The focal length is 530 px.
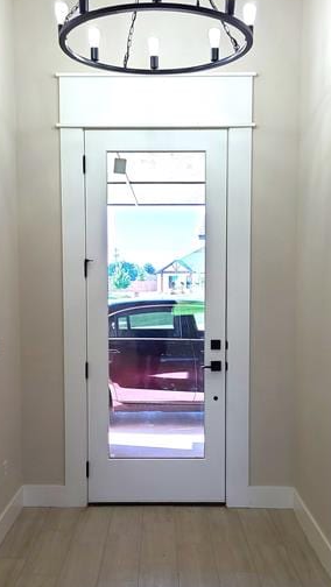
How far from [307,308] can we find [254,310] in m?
0.38

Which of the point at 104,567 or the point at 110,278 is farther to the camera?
the point at 110,278

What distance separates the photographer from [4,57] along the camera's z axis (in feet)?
10.5

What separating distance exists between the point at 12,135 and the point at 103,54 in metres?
0.76

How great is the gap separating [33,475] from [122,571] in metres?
1.04

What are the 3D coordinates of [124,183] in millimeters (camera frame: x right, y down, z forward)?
(-268, -704, 3456)

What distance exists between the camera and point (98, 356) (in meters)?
3.46

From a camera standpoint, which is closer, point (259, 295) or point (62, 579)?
point (62, 579)

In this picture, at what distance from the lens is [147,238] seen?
11.4ft

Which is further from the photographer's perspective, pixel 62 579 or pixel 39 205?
pixel 39 205

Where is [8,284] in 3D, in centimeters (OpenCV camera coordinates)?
(-95, -5, 321)

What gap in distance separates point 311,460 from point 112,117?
241 cm

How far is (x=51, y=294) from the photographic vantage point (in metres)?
3.45

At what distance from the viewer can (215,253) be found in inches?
137

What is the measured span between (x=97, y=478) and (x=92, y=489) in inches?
3.2

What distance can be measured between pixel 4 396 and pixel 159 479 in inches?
46.0

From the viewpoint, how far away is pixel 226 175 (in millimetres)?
3453

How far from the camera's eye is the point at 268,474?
347 cm

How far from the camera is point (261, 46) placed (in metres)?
3.43

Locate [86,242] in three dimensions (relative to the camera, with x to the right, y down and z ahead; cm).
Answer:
(-51, -32, 345)

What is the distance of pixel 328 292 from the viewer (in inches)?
111
